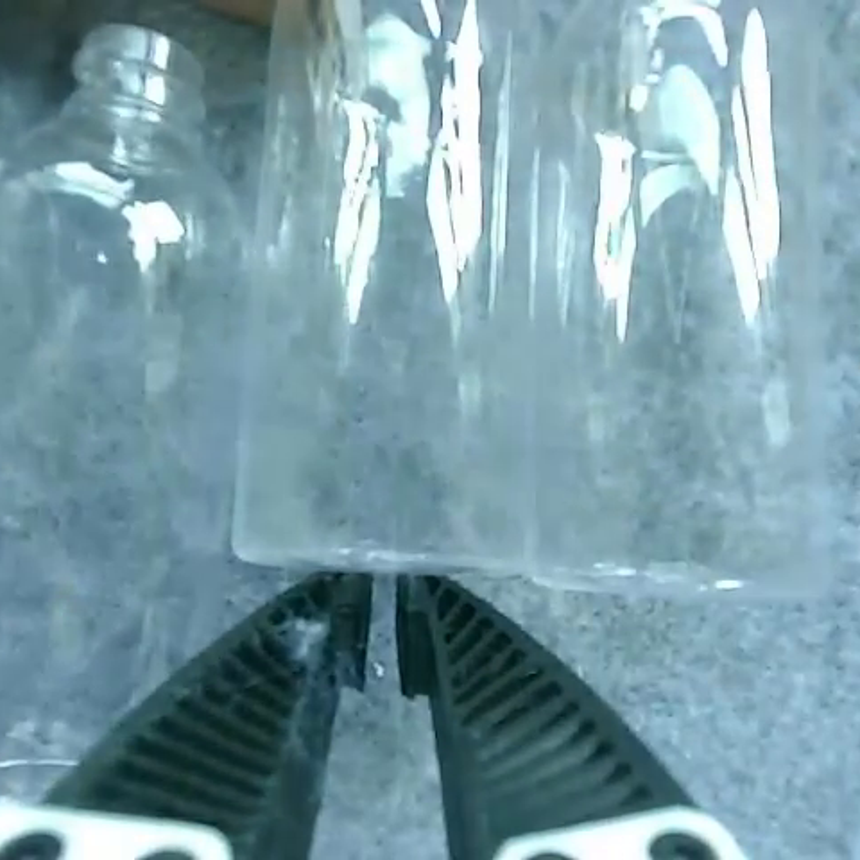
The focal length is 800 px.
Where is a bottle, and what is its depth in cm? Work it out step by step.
Pixel: (384, 357)
Endpoints: (251, 284), (525, 287)
Apparent size = √((525 - 251)² + (287 - 284)²) = 274 px
True size ≈ 4.8 cm
Distance = focal length · true size / apparent size = 800 · 4.8 / 274 = 14.0 cm
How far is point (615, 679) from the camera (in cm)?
13.4
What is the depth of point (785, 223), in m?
0.146
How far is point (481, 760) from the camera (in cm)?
8.6
